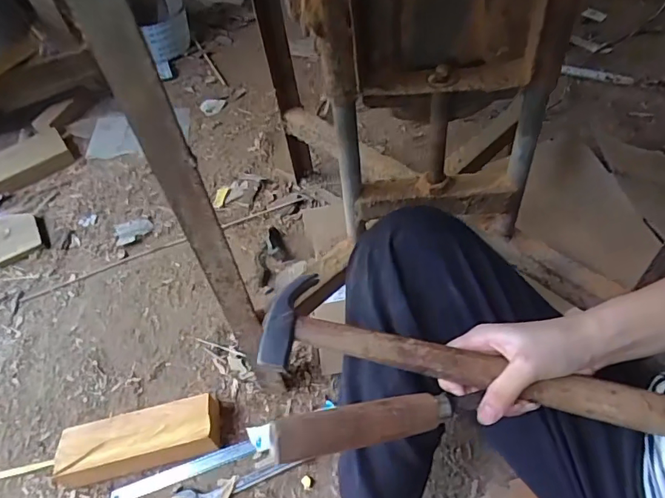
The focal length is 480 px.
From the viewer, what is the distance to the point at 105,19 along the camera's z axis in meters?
0.299

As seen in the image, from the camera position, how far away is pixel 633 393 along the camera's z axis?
361 mm

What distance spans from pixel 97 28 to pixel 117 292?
690 millimetres

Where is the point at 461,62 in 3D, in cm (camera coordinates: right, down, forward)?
(13.8, -19.9, 50.2)

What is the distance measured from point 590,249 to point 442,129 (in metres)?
0.394

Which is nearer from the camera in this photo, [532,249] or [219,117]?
[532,249]

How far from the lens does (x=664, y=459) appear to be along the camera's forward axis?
363 millimetres

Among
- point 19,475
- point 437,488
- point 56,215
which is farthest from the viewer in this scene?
point 56,215

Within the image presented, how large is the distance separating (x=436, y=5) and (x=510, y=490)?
55.6 centimetres

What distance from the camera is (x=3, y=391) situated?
81.0cm

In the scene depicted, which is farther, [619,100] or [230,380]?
[619,100]

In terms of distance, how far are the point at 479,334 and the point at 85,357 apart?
0.693 m

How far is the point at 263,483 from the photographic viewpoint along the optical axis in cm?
65.4

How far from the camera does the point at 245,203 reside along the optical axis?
101.9cm

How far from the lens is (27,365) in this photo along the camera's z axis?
0.835 metres

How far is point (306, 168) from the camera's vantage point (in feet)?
3.412

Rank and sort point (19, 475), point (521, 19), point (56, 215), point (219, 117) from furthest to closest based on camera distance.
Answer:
point (219, 117) → point (56, 215) → point (19, 475) → point (521, 19)

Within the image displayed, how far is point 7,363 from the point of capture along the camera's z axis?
842 millimetres

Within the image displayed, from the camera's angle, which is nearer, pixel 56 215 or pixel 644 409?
pixel 644 409

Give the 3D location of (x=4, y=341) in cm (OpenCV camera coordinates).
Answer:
(-57.2, 16.2, 87.2)

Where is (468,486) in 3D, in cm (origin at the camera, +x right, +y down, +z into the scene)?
(18.1, 31.6, 61.7)

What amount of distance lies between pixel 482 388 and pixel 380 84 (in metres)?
0.315

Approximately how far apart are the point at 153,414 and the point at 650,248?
0.804 metres
